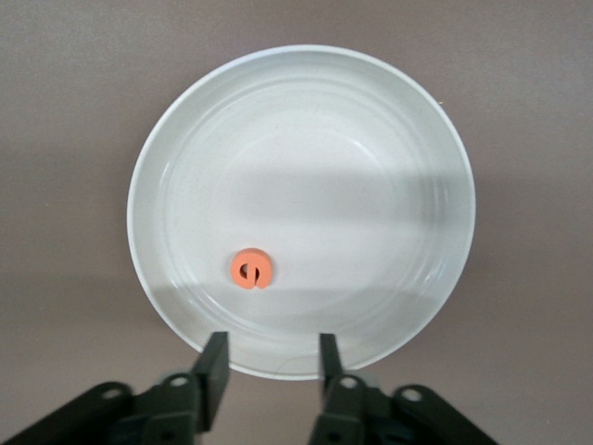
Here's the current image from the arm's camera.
what's the real distance the spot at (43, 170) to the spot at (314, 181)
(in millimetres) Leave out the unit.
Answer: 159
What's the front-to-back distance from the spot at (140, 431) to the spot at (247, 64), relative to the camera (millimetres)? Leave out the unit.
Answer: 75
Find the depth of the spot at (43, 170). (in millimetres) Leave out the unit.
Answer: 207
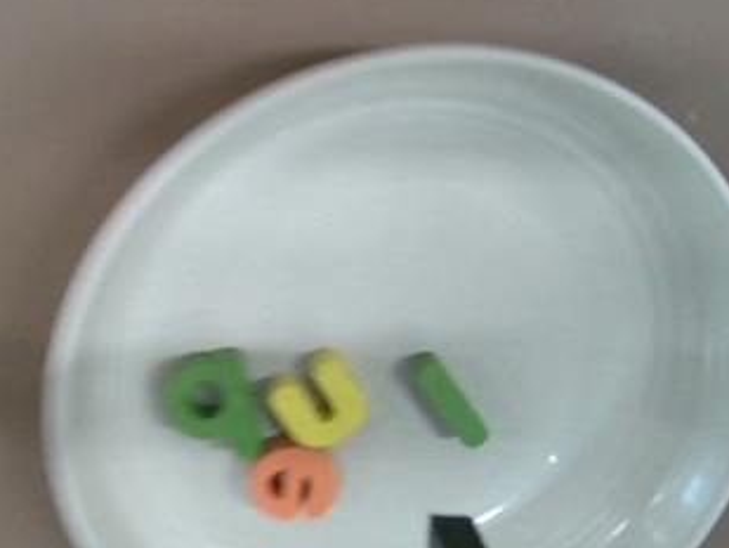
what's the real distance the spot at (675, 386) to the spot at (71, 157)
(in millimetres) Leave out the unit.
Answer: 187
Find the depth of the spot at (69, 183). (in millimetres) Leave out the unit.
Answer: 237
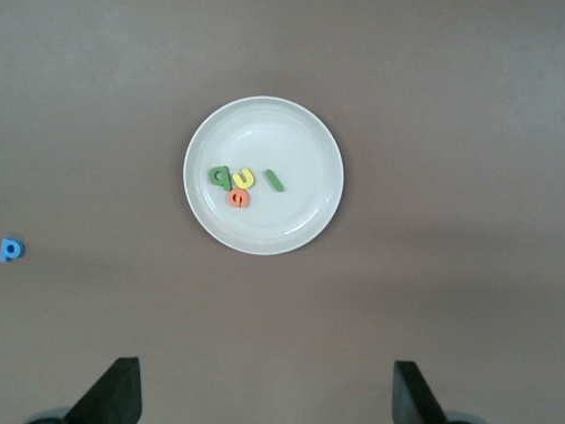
what's the real distance the spot at (410, 180) to the spot at (320, 24)
(in millimetres) Leave out the unit.
Answer: 225
Find the depth of the spot at (410, 180). (in millimetres) Leave out the unit.
Answer: 555
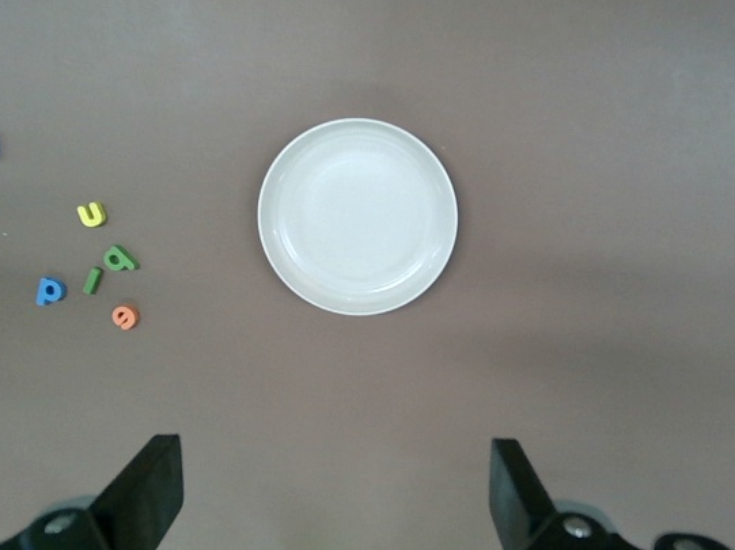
what's the real distance the spot at (522, 272) to the spot at (16, 270)
(in millimetres) Leave out the unit.
Answer: 556
Find the depth of the spot at (241, 409). (in millimetres) Leave out the unit.
Answer: 614
